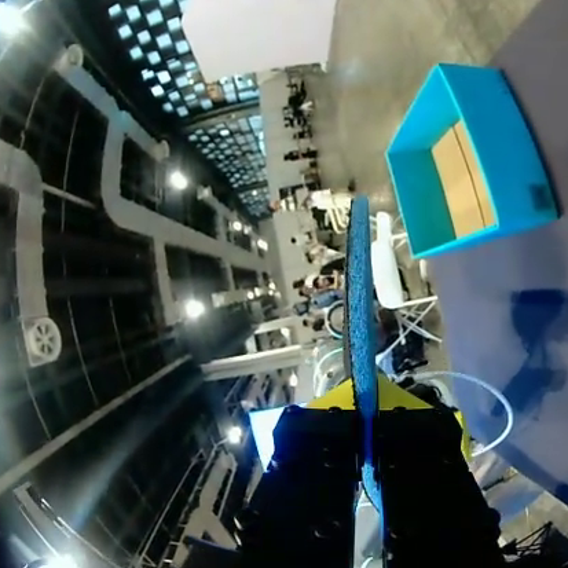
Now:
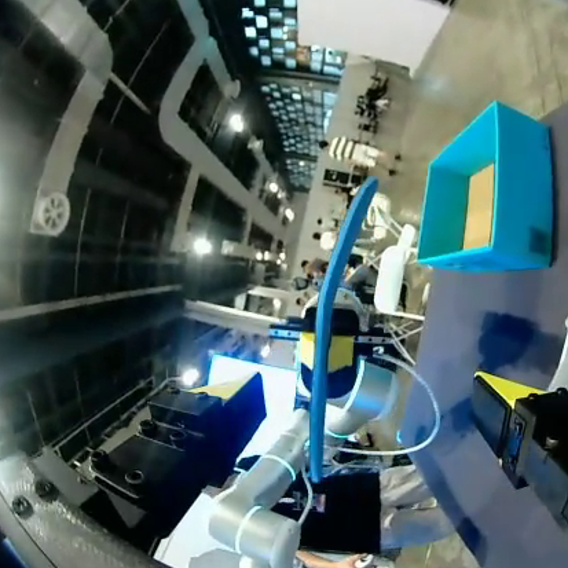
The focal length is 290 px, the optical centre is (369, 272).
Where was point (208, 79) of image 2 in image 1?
[135, 151]
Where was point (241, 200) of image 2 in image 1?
[212, 250]
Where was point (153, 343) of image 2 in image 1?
[188, 418]
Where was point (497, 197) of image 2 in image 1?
[482, 167]
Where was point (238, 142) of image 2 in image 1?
[188, 198]
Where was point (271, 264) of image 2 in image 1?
[265, 298]
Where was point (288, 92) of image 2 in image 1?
[215, 132]
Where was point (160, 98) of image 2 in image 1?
[98, 188]
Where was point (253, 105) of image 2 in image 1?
[187, 157]
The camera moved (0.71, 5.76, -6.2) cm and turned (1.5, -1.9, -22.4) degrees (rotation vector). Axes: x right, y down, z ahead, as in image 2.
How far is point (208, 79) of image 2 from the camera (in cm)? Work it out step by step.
Same point in image 1: (135, 151)
Lens distortion: too large to triangulate
Depth ~ 436.0 cm
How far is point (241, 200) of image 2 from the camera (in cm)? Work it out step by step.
Same point in image 1: (212, 250)
Lens distortion: too large to triangulate
Depth ~ 715.4 cm
